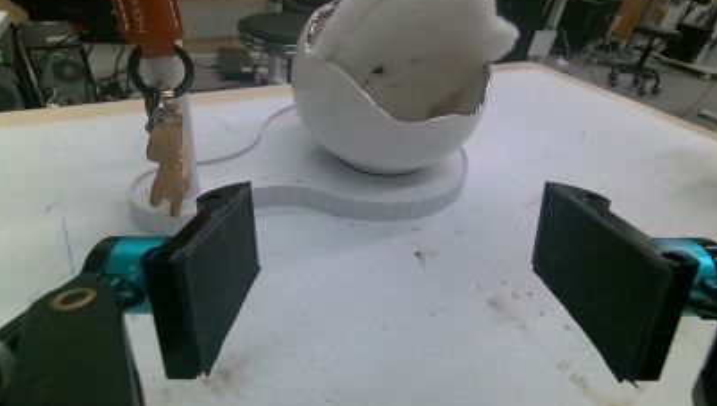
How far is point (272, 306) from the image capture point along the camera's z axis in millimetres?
194

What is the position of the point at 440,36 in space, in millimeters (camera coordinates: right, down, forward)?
(50, -101, 234)

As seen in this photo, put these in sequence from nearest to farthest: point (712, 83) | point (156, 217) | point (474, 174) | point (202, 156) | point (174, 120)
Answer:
point (174, 120) → point (156, 217) → point (202, 156) → point (474, 174) → point (712, 83)

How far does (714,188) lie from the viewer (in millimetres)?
382

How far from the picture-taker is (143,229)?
22.4 centimetres

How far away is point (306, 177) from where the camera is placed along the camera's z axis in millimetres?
266

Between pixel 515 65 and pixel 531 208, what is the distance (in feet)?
1.50

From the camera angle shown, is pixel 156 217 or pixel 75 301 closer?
pixel 75 301

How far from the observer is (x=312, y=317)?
0.630 ft

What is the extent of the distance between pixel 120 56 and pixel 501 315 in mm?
2467

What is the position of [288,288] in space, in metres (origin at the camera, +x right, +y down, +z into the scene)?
(-0.037, 0.045, 0.204)

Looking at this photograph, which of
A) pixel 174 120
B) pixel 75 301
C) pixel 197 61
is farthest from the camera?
pixel 197 61

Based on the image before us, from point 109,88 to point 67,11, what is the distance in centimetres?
81.1

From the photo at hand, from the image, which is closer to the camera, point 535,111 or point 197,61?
point 535,111

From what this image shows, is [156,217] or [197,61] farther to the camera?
[197,61]

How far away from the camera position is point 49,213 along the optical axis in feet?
0.74

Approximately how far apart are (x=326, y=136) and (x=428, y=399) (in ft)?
0.54

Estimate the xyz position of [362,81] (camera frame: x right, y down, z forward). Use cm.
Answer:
(0.2, -7.9, 25.3)

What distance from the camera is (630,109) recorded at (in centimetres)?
55.1

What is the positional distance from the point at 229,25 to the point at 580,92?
172.2 cm

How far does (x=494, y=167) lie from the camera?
34.8cm

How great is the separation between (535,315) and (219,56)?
2415mm

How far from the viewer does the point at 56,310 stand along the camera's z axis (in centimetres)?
6.0
